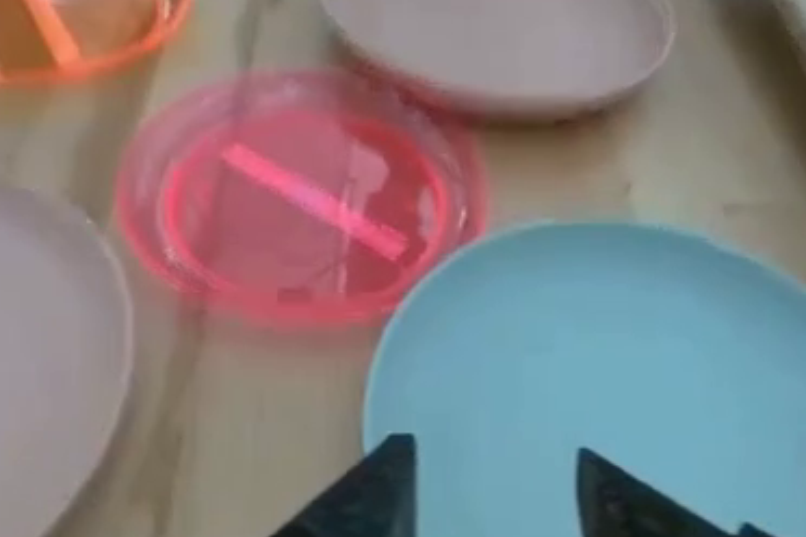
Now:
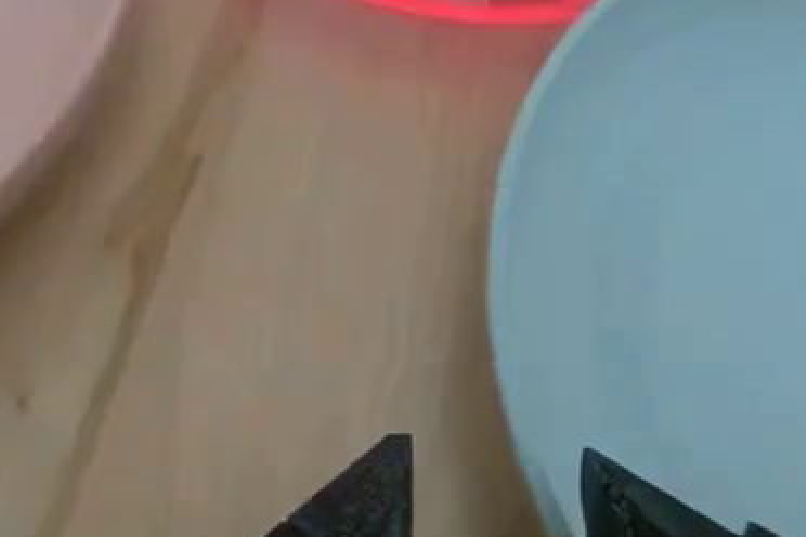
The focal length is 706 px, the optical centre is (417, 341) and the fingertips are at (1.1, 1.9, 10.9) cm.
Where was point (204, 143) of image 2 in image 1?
[182, 420]
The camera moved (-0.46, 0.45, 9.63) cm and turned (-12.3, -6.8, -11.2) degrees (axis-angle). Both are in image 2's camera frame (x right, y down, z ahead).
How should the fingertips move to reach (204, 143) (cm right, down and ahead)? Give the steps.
Same point in image 1: (182, 420)
Lens distortion: small
Without the rotation = (182, 420) rotated by (12.3, 6.8, 11.2) degrees = (275, 231)
Parallax in y = 231 - 143 = 88 px
Pixels from centre = 231 - 341 = -110 px
Depth = (focal length × move down - pixels from centre × move ahead) / parallax = (706 × 0.45 - (-110) × 9.63) / 88 = (317.7 - (-1059.3)) / 88 = 1377 / 88 = 15.6 cm
Right of the camera = (x - centre x) × depth / focal length = (204 - 417) × 15.6 / 706 = -4.7 cm
Down from the camera = (y - centre y) × depth / focal length = (143 - 341) × 15.6 / 706 = -4.4 cm
From the fingertips = (right, down, depth) - fingertips = (-4.7, -4.4, 15.6) - (1.1, 1.9, 10.9) = (-5.8, -6.3, 4.7) cm
Would closing now pinch that exact spot? no
